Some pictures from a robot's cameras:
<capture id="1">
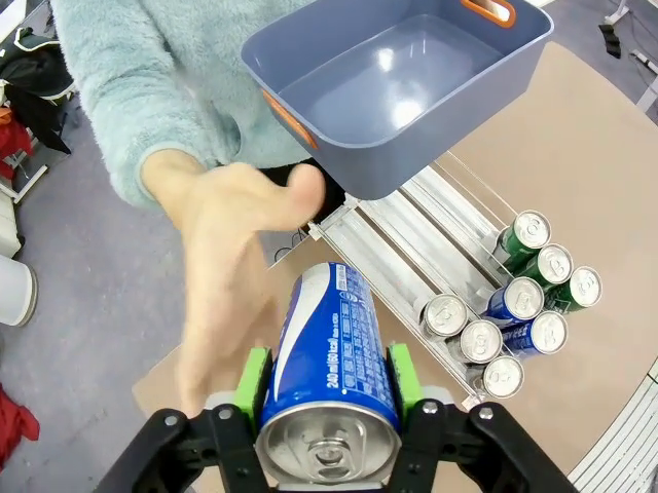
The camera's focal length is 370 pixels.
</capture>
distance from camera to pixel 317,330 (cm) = 13.9
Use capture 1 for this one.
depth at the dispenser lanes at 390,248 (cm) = 58.1
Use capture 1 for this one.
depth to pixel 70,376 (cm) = 151.5
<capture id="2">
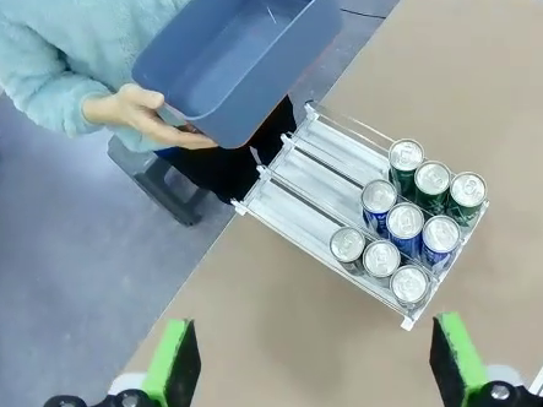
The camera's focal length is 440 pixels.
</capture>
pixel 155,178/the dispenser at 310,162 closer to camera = dispenser at 310,162
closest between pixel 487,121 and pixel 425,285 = pixel 425,285
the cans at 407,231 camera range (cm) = 57.2
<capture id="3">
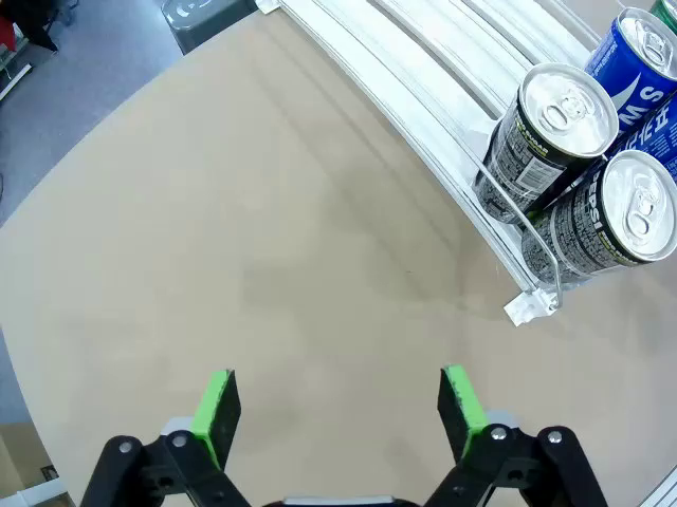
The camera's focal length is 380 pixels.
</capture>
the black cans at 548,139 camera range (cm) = 14.2
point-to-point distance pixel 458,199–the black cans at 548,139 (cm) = 12.2
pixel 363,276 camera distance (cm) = 26.7
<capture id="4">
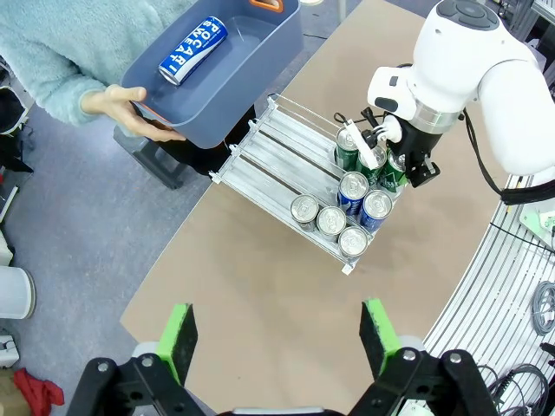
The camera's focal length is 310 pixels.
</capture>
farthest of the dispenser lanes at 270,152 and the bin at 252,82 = dispenser lanes
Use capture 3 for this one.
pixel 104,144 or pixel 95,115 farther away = pixel 95,115
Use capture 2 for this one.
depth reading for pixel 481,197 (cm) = 55.3
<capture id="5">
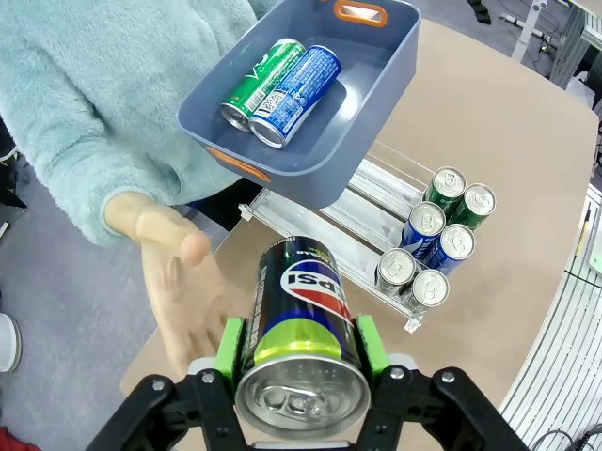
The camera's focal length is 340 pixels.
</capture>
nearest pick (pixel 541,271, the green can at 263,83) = green can at 263,83
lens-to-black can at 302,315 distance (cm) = 12.2
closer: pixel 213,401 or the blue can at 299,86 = pixel 213,401
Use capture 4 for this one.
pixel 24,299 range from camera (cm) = 161.6
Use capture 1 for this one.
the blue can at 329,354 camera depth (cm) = 12.3
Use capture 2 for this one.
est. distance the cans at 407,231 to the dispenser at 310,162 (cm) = 28.1
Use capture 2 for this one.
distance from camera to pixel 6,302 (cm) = 208.0
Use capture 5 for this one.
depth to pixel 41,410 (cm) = 136.7
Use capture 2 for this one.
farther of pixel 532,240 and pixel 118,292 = pixel 118,292
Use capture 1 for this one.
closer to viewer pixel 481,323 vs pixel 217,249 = pixel 217,249
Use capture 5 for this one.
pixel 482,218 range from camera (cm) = 45.3
